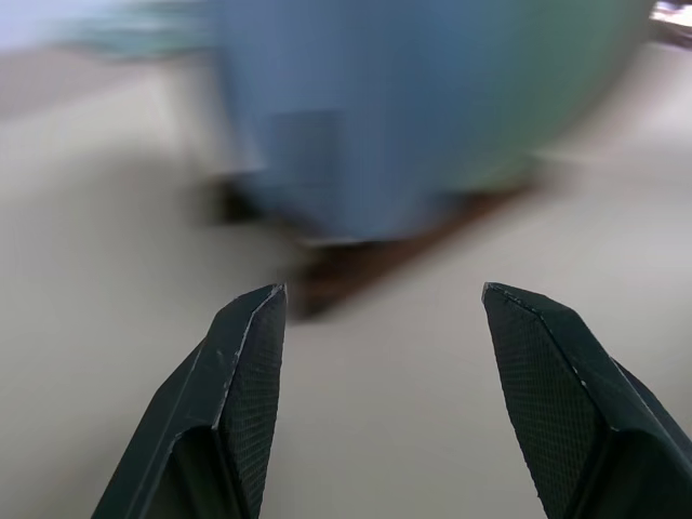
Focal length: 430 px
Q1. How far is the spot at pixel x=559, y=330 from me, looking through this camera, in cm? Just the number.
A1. 7.2

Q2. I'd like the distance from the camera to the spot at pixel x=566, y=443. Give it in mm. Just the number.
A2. 67

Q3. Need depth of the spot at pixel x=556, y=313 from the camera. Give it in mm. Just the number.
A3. 76

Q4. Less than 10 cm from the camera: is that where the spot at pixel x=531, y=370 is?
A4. yes

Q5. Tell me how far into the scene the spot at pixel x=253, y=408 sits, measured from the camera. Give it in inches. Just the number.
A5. 2.8

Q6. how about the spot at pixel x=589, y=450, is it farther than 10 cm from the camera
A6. no

